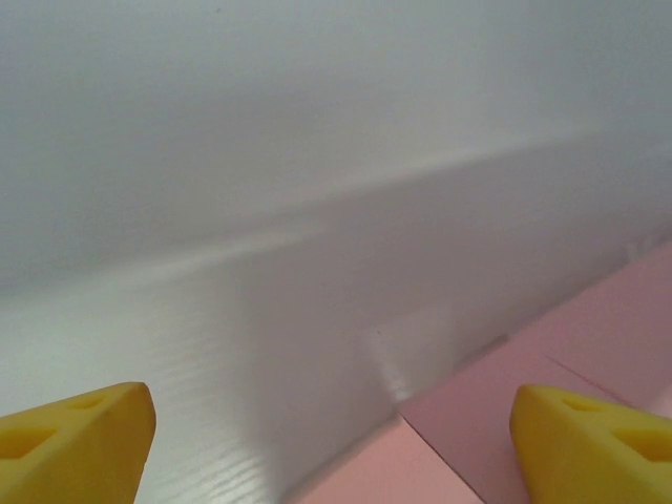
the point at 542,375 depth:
116 millimetres
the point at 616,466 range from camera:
61 millimetres
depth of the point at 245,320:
163 millimetres
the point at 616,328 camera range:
130 millimetres
